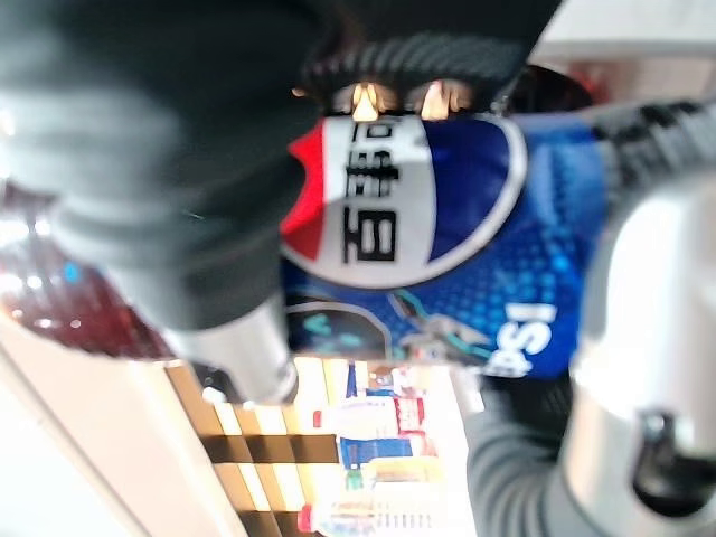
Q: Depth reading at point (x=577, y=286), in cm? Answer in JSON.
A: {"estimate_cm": 6.3}
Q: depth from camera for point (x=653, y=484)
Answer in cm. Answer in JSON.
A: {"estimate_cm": 6.3}
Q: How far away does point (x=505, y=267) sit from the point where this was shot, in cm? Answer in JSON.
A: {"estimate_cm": 6.3}
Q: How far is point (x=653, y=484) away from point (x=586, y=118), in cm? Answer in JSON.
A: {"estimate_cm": 6.8}
